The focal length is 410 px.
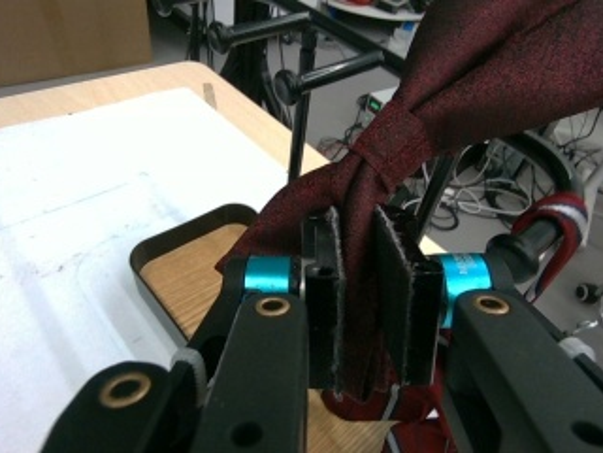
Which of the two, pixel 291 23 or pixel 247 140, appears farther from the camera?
pixel 247 140

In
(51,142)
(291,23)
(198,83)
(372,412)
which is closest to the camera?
(291,23)

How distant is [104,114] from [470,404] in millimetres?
463

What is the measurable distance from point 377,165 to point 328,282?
0.036 meters

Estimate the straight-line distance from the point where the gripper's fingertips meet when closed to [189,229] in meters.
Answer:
0.217

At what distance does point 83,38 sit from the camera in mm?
1653

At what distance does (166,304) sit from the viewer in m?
0.276

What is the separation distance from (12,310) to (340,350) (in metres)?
0.272

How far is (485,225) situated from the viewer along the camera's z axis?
1.403 meters

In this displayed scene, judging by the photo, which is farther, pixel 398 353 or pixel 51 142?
pixel 51 142

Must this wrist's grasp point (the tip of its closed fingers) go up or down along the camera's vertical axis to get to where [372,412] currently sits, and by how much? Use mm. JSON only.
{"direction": "down", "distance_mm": 92}

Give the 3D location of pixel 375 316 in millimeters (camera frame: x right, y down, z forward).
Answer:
(18, 22, 101)

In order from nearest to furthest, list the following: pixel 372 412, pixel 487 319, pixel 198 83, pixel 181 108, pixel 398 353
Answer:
1. pixel 487 319
2. pixel 398 353
3. pixel 372 412
4. pixel 181 108
5. pixel 198 83

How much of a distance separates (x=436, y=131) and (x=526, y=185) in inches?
67.12

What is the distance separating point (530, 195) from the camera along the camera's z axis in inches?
60.01

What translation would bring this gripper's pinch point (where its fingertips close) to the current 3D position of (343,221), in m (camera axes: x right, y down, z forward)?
(-0.001, -0.008, -0.008)

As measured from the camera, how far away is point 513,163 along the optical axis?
1500mm

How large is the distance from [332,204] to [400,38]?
104.70 inches

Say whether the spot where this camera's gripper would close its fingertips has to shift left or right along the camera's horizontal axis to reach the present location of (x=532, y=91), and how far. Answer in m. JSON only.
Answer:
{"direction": "right", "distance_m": 0.038}

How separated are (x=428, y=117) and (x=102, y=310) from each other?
0.257 m

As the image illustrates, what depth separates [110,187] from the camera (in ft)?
1.182

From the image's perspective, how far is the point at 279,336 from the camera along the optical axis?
0.061m

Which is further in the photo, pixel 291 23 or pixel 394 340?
pixel 291 23

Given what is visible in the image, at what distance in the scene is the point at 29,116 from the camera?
0.438 m

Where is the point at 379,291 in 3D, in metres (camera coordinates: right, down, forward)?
(0.019, 0.016, 0.098)

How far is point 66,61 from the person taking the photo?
166.8 cm

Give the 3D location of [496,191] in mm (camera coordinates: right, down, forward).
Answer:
(739, -132, 1525)
